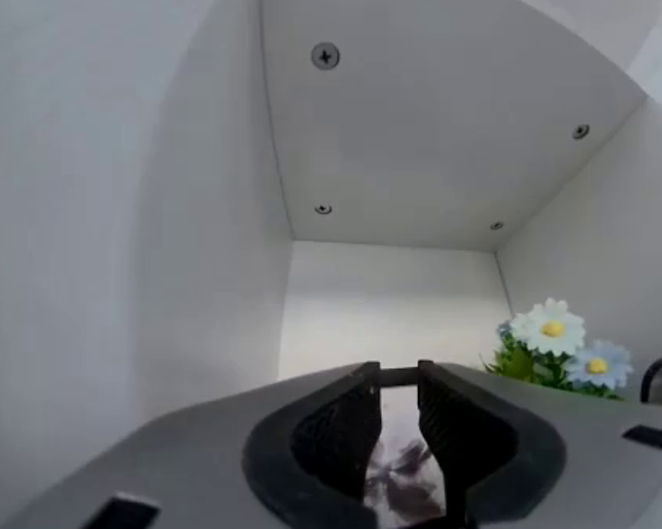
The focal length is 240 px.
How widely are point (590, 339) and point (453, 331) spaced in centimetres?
13.0

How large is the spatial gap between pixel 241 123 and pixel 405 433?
9.68 inches

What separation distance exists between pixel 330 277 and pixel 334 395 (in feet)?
0.570

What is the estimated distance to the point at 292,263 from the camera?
25.5 centimetres

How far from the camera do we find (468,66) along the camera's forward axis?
0.090 metres

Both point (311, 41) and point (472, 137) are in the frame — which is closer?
point (311, 41)

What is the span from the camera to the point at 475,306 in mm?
231

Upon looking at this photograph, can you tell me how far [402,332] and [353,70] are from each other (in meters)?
0.217

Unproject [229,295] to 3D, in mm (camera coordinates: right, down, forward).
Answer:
(-50, 15, 118)

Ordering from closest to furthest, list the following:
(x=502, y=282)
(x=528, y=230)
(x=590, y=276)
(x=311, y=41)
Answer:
(x=311, y=41) < (x=590, y=276) < (x=528, y=230) < (x=502, y=282)

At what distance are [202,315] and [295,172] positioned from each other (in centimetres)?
12.6

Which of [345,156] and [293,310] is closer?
[345,156]

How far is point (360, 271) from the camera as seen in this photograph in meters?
0.251

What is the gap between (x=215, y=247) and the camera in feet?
0.336

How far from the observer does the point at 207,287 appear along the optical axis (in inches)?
3.85

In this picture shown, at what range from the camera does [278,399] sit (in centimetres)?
7.1

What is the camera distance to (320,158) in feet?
0.540

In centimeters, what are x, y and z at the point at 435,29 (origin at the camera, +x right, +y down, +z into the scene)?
(4.4, -11.7, 7.8)

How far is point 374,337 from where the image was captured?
0.221 m

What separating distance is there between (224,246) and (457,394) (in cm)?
11.2

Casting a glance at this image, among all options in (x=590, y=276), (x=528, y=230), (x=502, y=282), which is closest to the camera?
(x=590, y=276)

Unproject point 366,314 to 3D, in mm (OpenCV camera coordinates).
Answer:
(34, 49, 232)

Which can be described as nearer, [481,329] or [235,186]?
[235,186]
